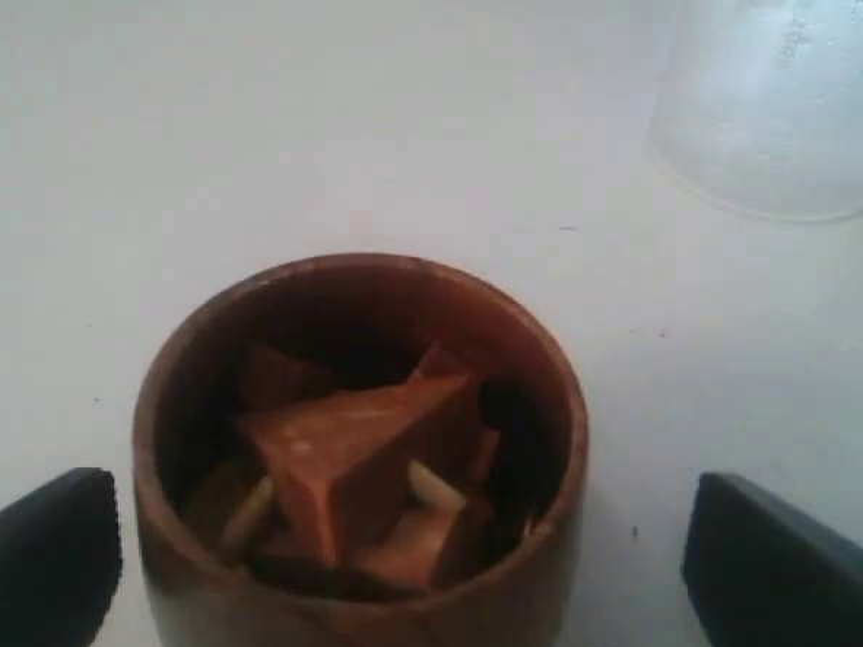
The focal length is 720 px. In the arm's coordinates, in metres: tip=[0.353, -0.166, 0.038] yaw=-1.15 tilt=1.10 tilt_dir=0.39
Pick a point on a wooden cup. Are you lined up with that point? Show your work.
Wooden cup: pixel (367, 614)
Going straight down, the gripper lands at: (403, 509)
Error right in the image: about -0.007 m
Error up in the image: about -0.024 m
Image right, in the arm's axes = (cos(yaw), sin(yaw)) = (cos(-1.15), sin(-1.15)) = (0.408, -0.913)
Image up, in the arm's axes = (-sin(yaw), cos(yaw)) = (0.913, 0.408)
Move = error right * image right + error up * image up = -0.007 * (0.408, -0.913) + (-0.024) * (0.913, 0.408) = (-0.025, -0.003) m
Target = tip + move = (0.353, -0.166) + (-0.025, -0.003) = (0.328, -0.169) m
Length of the move = sqrt((-0.025)^2 + (-0.003)^2) = 0.025 m
Lined up (within 0.02 m)? 0.025 >= 0.02, so no
